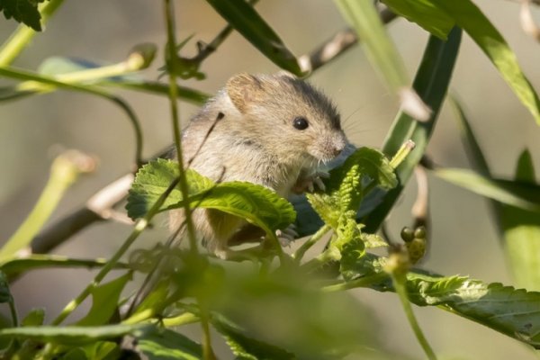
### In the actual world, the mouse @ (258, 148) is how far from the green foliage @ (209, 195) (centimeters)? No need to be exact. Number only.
19

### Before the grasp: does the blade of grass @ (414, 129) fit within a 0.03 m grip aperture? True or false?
True

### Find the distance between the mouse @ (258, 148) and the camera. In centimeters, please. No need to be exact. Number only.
57

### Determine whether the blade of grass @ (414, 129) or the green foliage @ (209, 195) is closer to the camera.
green foliage

